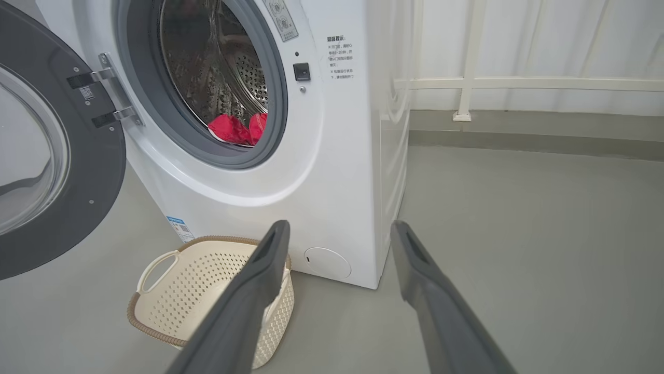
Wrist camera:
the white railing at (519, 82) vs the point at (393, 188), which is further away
Looks like the white railing at (519, 82).
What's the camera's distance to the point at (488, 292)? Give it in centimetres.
50.9 centimetres.
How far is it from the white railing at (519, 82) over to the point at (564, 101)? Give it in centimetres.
It's about 25.6 centimetres.
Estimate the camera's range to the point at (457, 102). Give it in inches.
Maybe 39.7 inches.
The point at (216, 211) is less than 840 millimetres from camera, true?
yes
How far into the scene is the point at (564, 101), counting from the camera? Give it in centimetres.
Around 94.5 centimetres.
